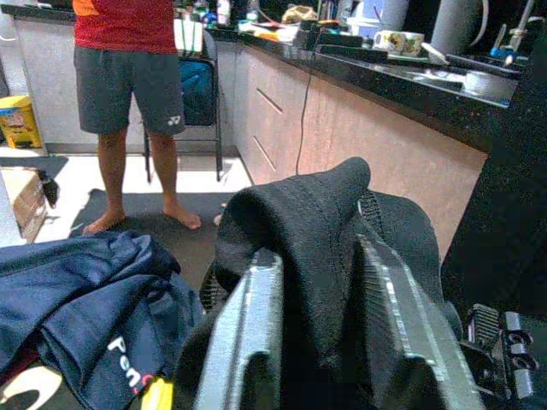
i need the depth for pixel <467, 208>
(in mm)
437 mm
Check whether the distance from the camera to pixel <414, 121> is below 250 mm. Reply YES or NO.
NO
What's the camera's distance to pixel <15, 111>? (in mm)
1664 mm
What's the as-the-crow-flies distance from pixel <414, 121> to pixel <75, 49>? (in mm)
1062 mm
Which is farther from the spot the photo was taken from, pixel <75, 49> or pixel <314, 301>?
Pixel <75, 49>
